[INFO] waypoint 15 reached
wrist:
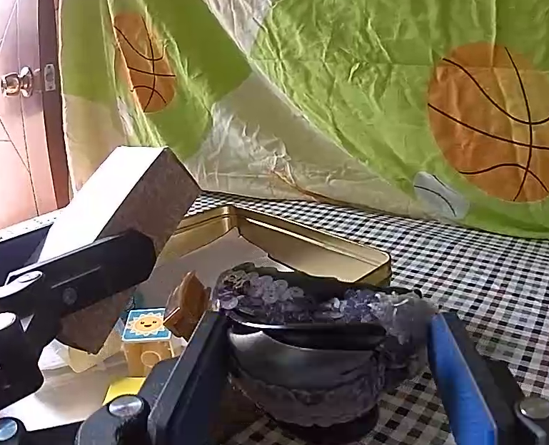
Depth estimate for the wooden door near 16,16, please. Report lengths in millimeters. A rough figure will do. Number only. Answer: 763
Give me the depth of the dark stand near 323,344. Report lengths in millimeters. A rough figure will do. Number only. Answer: 106
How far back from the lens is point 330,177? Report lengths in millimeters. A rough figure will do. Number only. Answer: 545
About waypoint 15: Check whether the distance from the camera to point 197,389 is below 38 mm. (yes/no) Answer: no
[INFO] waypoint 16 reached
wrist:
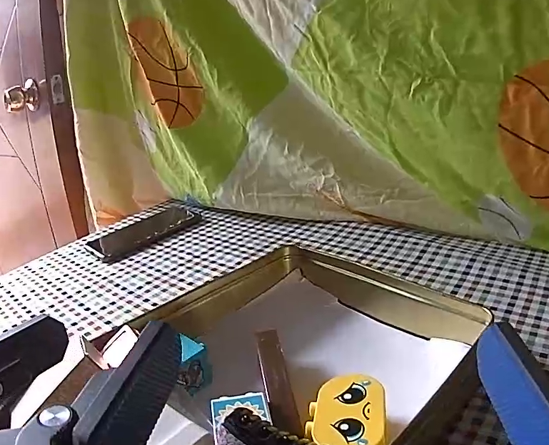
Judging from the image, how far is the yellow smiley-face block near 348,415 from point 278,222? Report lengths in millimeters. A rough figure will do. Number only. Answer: 374
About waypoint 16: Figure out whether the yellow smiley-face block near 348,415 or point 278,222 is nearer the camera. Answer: yellow smiley-face block near 348,415
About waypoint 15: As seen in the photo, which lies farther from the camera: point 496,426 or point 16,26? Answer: point 16,26
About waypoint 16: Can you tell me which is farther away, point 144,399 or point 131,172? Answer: point 131,172
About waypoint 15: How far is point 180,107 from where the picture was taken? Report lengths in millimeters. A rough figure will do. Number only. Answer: 625
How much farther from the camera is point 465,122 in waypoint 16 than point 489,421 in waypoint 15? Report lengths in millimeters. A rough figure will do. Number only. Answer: 316
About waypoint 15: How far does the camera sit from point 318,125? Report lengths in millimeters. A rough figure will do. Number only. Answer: 519
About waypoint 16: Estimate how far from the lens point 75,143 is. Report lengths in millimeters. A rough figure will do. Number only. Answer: 755
